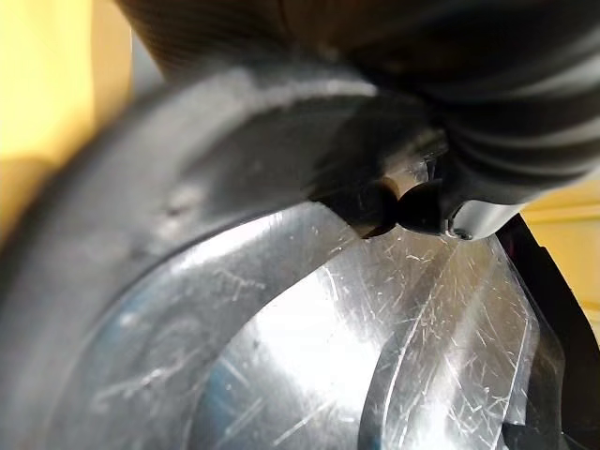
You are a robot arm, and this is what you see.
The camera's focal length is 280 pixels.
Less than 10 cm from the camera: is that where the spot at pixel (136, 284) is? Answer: yes
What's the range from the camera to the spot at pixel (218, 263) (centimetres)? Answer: 6.8 cm from the camera.
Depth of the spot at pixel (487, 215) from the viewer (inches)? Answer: About 2.6 in.
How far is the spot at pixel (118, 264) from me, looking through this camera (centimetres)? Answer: Somewhere near 5.4 cm.
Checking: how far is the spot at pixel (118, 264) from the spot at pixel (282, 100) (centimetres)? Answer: Roughly 4.3 cm.
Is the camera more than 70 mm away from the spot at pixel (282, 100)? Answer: no
